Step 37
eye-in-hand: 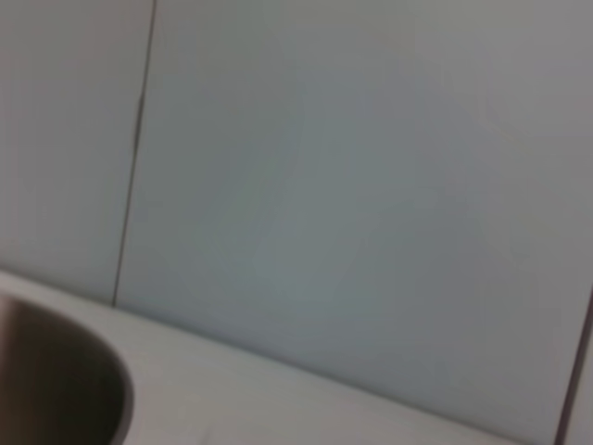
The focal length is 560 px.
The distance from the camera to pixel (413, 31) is 467 mm.
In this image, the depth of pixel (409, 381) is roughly 497 mm.
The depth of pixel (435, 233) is 478 mm.
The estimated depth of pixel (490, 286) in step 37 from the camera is 468 mm.
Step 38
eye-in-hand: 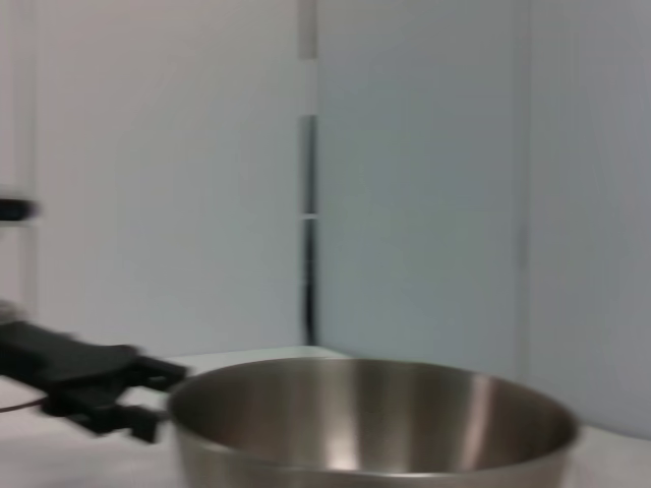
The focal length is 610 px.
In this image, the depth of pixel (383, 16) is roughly 849 mm.
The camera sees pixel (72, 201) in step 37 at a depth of 584 mm.
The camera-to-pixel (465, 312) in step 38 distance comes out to 762 mm.
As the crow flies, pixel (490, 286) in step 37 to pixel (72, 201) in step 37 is 417 mm.
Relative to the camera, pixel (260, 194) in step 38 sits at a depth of 978 mm.
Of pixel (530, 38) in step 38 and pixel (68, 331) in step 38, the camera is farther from pixel (68, 331) in step 38.
